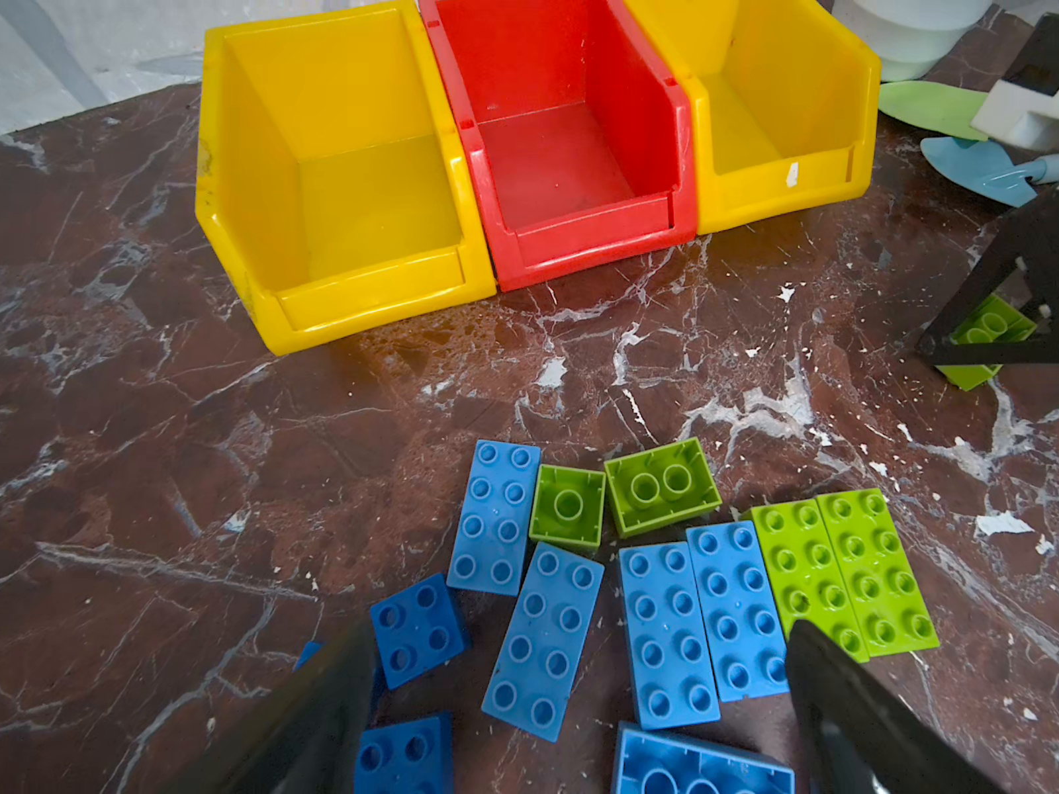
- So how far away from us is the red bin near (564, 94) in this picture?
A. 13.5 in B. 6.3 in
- A
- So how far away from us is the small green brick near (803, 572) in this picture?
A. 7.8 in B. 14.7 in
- A
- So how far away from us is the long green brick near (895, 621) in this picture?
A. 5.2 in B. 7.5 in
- B
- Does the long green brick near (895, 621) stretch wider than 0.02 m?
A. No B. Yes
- B
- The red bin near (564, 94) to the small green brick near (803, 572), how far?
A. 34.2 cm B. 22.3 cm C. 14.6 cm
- A
